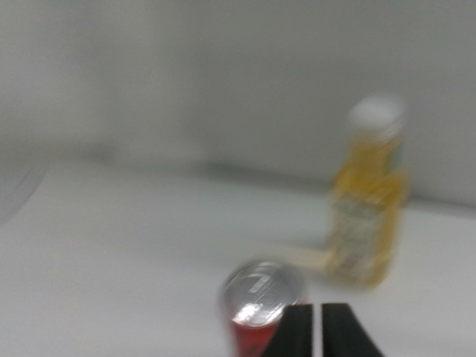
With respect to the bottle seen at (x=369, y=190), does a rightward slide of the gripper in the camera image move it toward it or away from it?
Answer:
toward it
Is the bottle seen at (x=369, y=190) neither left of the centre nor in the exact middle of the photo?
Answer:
yes
